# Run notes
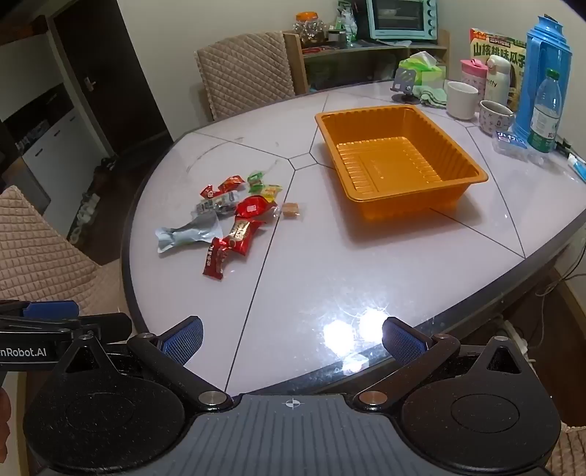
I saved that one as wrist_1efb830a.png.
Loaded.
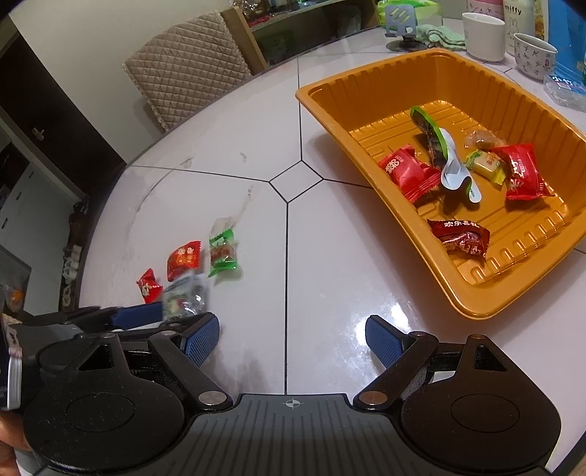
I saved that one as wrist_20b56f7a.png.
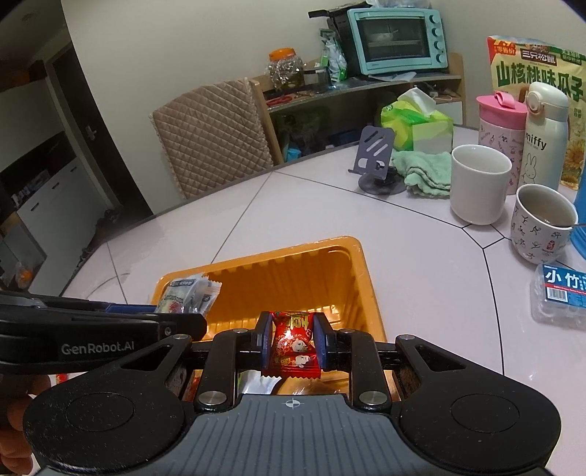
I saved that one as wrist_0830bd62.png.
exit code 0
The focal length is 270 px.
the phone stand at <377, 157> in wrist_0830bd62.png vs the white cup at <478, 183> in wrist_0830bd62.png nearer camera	the white cup
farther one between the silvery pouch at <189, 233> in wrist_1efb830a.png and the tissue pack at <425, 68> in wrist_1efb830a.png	the tissue pack
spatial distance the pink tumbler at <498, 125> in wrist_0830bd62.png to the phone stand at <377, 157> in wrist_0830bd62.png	198 millimeters
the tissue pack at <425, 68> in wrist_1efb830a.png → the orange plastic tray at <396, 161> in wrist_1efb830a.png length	472 millimeters
